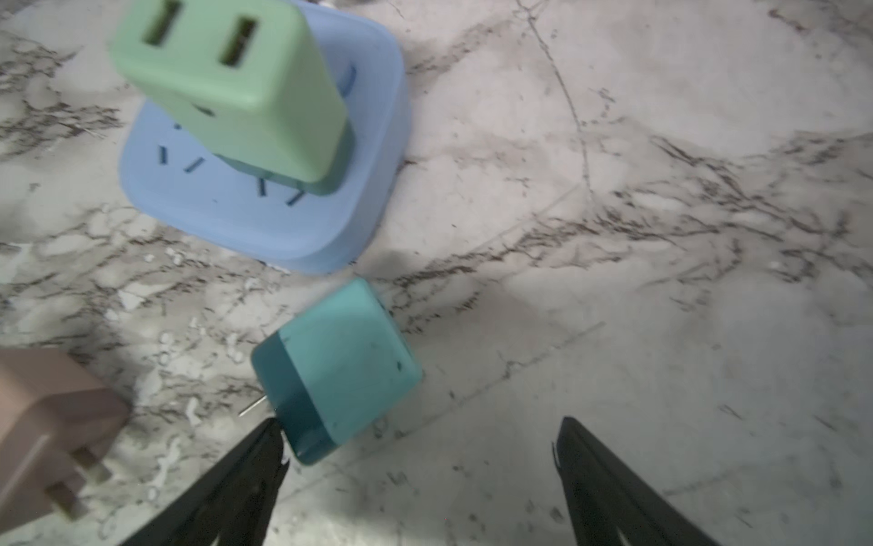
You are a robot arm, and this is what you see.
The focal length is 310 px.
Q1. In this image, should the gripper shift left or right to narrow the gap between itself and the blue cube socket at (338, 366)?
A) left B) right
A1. A

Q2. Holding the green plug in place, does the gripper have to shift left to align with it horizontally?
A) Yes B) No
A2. A

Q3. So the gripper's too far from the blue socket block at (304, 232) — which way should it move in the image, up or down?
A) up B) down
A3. A

